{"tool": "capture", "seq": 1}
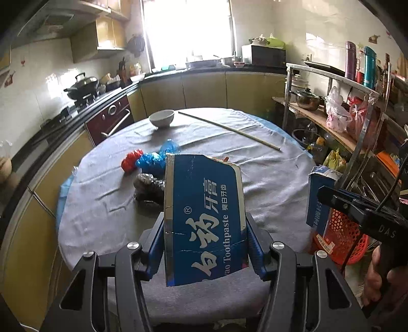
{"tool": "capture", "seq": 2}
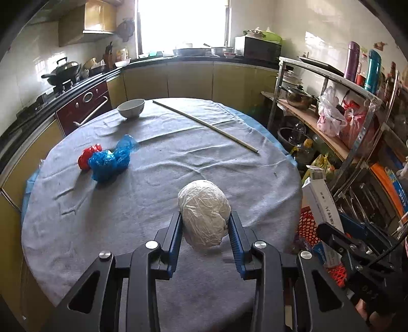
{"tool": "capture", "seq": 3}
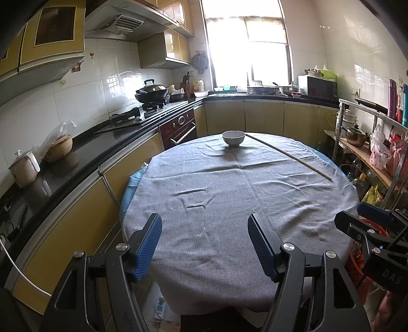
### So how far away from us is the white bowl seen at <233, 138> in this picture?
Around 27.3 in.

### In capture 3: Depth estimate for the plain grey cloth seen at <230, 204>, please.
16.5 in, roughly.

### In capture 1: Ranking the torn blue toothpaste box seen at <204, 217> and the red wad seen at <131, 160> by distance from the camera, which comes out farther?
The farther one is the red wad.

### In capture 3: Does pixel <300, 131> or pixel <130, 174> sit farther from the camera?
That's pixel <300, 131>.

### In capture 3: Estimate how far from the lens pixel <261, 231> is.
Pixel <261, 231> sits about 3.5 in away.

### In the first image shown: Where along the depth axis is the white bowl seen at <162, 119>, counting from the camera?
Roughly 23.2 in.

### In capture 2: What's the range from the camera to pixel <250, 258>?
2.8 in.

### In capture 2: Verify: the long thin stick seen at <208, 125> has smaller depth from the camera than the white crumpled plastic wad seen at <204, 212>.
nope

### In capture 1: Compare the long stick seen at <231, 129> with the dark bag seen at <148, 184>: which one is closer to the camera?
Pretty sure it's the dark bag.

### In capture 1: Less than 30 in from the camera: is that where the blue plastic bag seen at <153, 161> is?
yep

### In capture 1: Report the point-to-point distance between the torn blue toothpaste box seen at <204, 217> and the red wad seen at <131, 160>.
Approximately 15.5 in.

